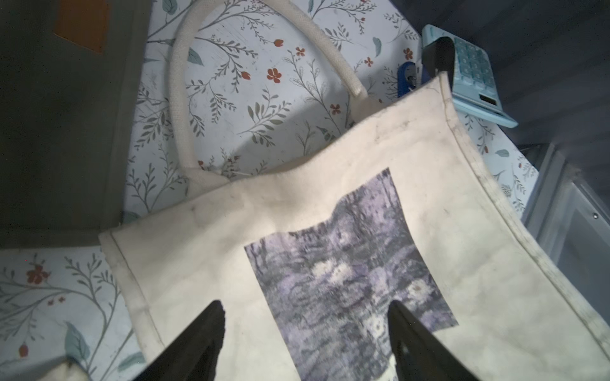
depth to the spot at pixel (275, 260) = 18.7 cm
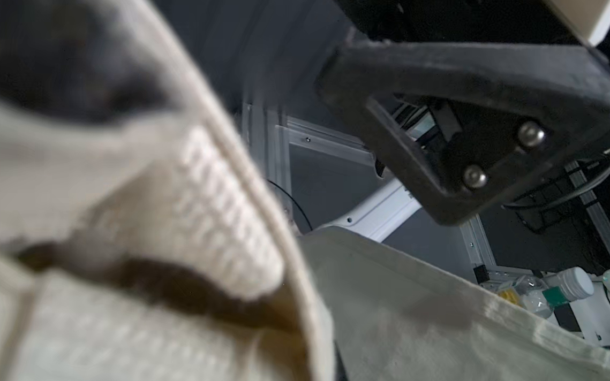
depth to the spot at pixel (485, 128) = 11.7 cm
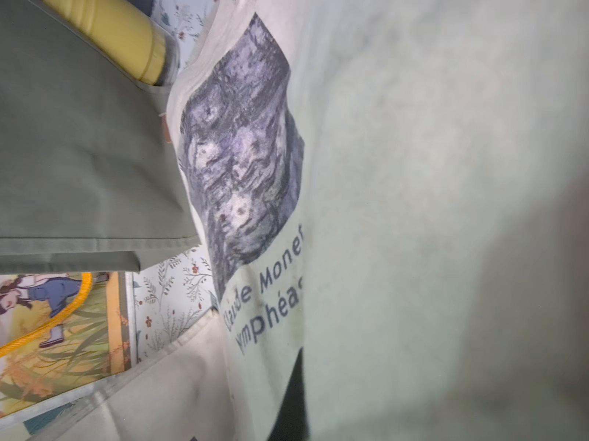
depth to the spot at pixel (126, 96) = 35.3 cm
